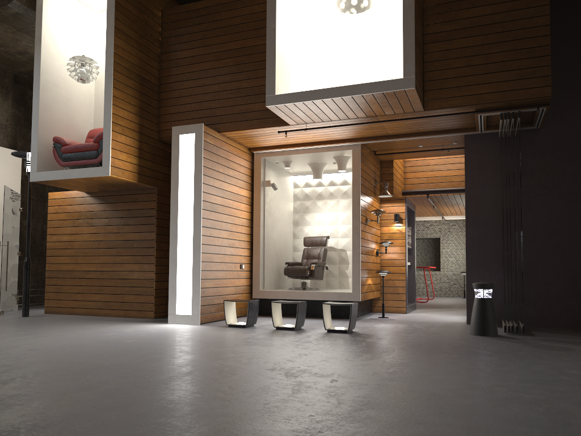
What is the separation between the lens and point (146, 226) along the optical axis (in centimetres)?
861

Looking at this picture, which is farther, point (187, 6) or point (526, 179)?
point (187, 6)

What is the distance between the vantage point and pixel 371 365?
439cm

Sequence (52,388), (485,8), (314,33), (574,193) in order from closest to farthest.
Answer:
(52,388), (485,8), (574,193), (314,33)

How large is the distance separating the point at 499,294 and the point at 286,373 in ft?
16.5

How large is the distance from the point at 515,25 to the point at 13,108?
9984mm

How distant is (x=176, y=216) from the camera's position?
7.82 meters

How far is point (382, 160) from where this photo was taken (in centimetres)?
1012

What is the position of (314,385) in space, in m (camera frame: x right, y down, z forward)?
(0.17, 1.02, 3.60)

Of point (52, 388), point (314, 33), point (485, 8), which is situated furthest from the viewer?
point (314, 33)

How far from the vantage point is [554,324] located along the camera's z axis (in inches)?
296

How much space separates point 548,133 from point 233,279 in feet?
18.1

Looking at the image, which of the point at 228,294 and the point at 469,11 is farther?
the point at 228,294

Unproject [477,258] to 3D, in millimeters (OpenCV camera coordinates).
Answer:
(2963, 245, 7963)

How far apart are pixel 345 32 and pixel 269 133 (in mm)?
2112

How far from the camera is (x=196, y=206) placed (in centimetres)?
770

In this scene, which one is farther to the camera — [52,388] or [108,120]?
[108,120]

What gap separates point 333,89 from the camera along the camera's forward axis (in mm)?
6523

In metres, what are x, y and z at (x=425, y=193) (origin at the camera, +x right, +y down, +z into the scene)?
(2.94, -1.07, 10.93)

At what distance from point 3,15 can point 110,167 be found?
356cm

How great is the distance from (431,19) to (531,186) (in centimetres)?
293

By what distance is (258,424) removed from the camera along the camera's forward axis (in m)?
2.66

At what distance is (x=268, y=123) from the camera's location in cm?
787
